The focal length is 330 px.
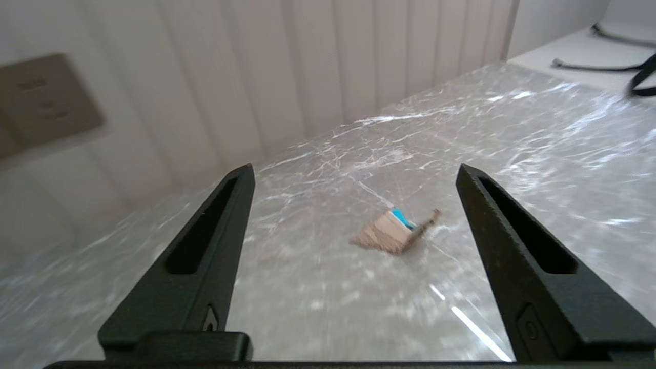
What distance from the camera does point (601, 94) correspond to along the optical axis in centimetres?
63.3

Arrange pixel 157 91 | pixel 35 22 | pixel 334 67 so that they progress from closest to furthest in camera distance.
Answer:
pixel 35 22
pixel 157 91
pixel 334 67

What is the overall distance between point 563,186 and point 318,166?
366mm

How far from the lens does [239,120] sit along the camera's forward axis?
0.531m

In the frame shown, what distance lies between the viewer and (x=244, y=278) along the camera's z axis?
16.24 inches

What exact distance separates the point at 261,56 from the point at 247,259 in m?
0.298

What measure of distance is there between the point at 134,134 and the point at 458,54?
677 mm

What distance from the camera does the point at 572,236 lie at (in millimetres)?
392

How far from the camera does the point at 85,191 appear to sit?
450 mm

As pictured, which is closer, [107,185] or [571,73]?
[107,185]

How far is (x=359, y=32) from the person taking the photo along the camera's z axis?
577mm

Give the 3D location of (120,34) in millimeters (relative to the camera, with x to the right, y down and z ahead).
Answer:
(-246, -183, 391)

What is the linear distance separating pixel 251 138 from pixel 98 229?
0.265 m

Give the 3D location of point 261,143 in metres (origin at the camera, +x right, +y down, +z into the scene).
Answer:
(-0.115, -0.078, 0.573)

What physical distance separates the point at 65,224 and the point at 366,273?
41.5 centimetres

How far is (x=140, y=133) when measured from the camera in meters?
0.456

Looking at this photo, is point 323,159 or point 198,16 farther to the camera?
point 323,159

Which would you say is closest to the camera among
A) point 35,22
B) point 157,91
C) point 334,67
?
point 35,22

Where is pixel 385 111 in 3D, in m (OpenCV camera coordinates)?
(0.120, -0.162, 0.698)

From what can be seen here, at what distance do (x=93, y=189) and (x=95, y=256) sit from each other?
0.099 metres

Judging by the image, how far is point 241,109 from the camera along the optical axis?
52.2cm

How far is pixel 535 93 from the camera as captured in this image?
67.2 centimetres

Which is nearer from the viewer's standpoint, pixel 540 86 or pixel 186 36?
pixel 186 36
